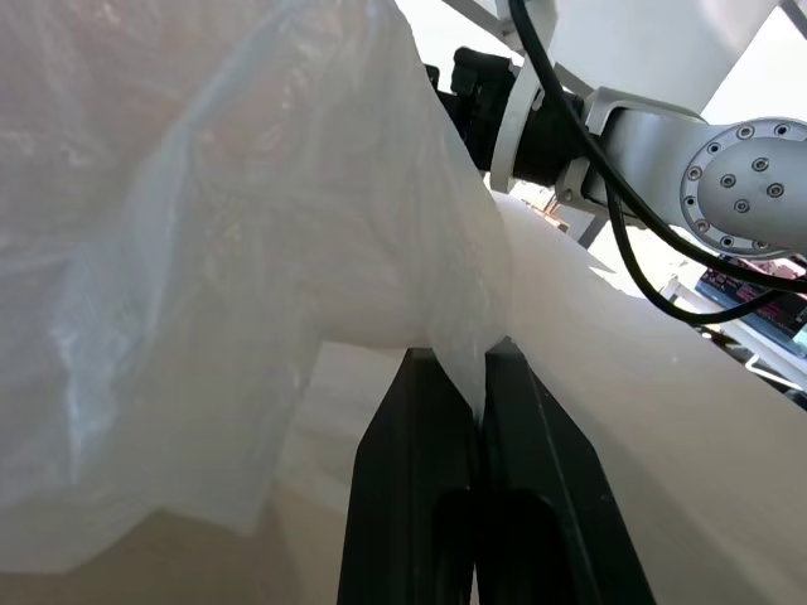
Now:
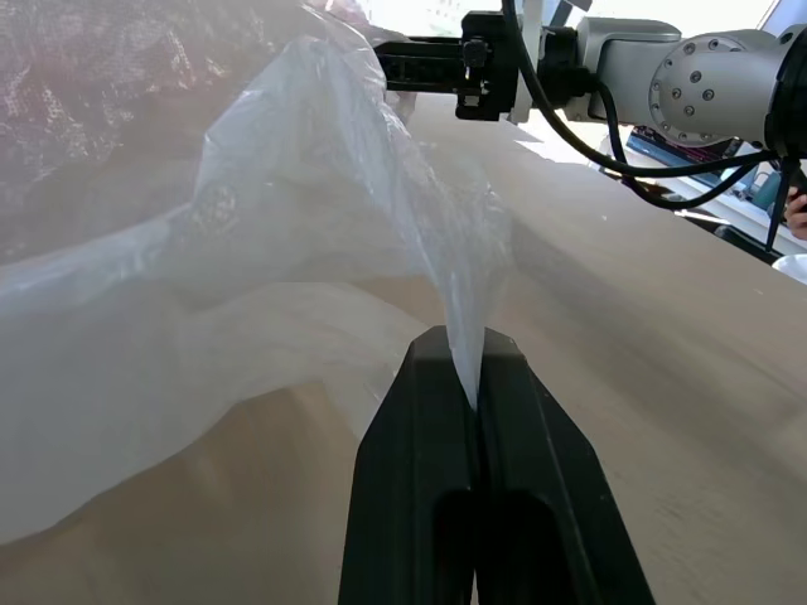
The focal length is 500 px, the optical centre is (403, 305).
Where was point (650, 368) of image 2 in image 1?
[723, 531]
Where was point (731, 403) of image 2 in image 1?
out of view
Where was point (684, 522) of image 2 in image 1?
out of view
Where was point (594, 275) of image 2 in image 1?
[665, 419]
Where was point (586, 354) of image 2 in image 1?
[656, 501]
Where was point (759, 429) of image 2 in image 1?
out of view
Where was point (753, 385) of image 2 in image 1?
out of view
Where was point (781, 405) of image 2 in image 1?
out of view
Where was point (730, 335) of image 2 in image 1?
out of view
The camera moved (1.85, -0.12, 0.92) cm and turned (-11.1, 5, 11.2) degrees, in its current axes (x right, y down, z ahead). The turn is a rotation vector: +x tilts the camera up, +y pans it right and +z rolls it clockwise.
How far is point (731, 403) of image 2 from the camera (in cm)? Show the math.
Same point in image 1: out of view, so can't triangulate
Depth: about 24.5 cm
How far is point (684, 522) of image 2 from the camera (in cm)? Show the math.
Same point in image 1: out of view, so can't triangulate
Depth: about 16.6 cm
